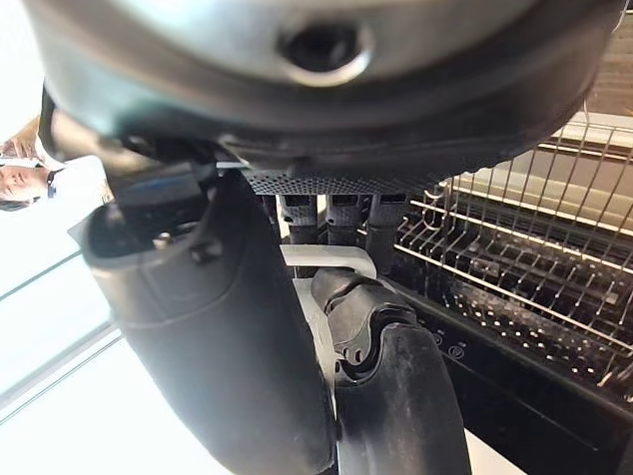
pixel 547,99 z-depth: 51 millimeters
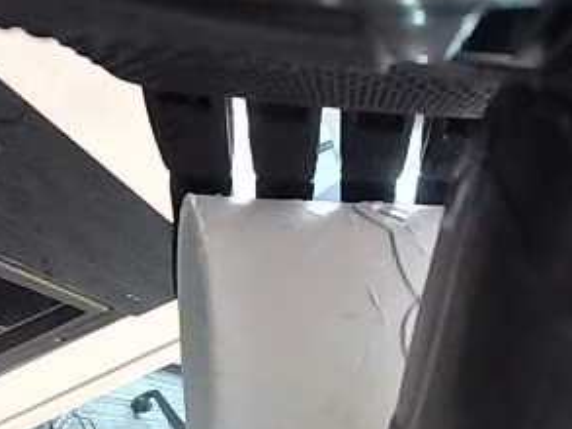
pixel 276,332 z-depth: 106 millimeters
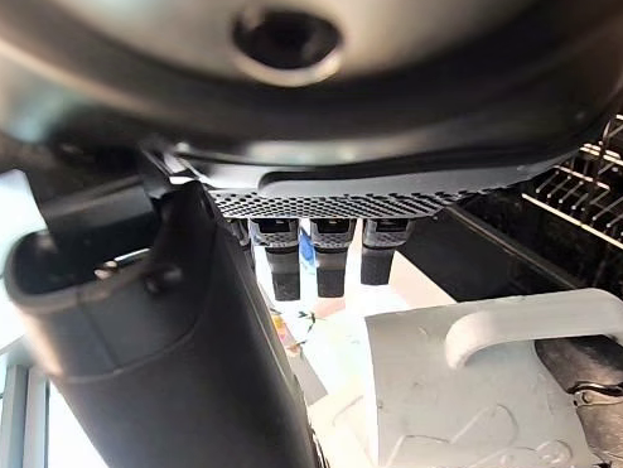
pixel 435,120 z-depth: 54 millimeters
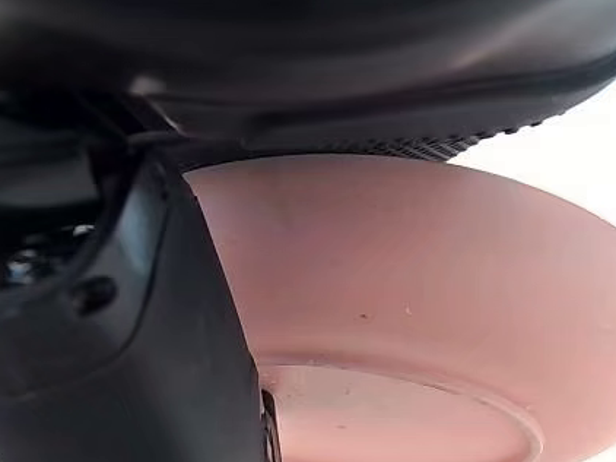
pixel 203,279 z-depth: 71 millimeters
